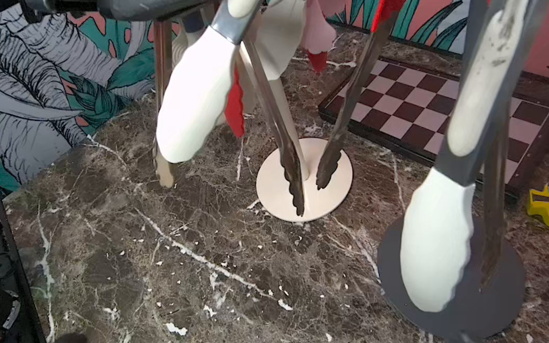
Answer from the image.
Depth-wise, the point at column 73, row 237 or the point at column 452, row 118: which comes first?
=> Pretty sure it's the point at column 452, row 118.
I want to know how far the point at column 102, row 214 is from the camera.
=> 57.8 cm.
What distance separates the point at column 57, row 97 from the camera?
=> Roughly 70.1 cm from the viewpoint.
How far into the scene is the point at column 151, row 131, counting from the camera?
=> Estimated at 68.1 cm.
